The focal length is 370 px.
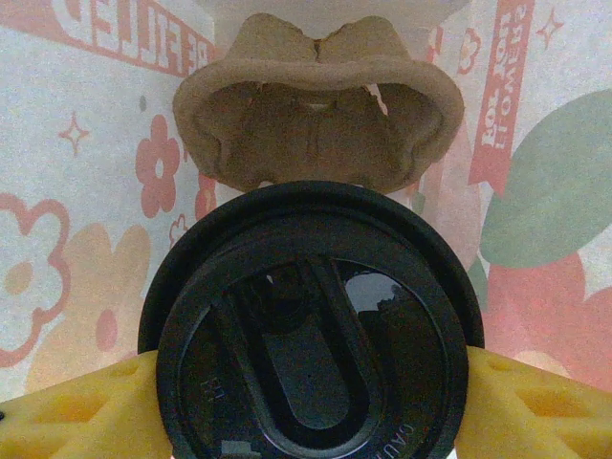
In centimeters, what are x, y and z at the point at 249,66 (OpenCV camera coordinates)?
(-1.6, -4.4, 9.9)

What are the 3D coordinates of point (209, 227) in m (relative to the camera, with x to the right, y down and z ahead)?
(-0.024, -0.001, 0.091)

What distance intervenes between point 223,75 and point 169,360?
0.073 metres

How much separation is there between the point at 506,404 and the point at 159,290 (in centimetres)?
7.8

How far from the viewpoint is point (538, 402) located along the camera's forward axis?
71 millimetres

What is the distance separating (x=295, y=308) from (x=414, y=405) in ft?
0.113

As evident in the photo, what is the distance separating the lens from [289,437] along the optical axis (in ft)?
0.268

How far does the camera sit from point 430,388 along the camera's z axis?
8.2 centimetres

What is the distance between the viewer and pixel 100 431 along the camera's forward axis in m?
0.061

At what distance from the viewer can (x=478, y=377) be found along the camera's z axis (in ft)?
0.252

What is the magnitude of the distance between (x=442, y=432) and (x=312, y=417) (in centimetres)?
2.9

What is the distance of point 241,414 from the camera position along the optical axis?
0.083 m

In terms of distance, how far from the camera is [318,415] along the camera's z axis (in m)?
0.083

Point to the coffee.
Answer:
(311, 335)

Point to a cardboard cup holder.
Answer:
[316, 124]

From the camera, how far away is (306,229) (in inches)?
3.09
